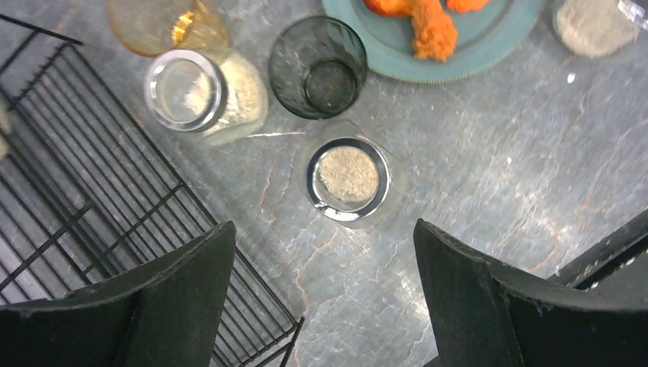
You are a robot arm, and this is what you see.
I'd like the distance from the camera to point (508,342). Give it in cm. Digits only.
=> 7.3
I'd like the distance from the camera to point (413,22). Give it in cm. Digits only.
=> 30.9
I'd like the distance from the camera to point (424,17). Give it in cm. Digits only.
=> 29.8
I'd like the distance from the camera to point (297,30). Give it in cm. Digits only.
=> 27.4
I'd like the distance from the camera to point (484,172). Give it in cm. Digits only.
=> 34.5
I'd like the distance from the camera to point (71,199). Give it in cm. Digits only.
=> 41.3
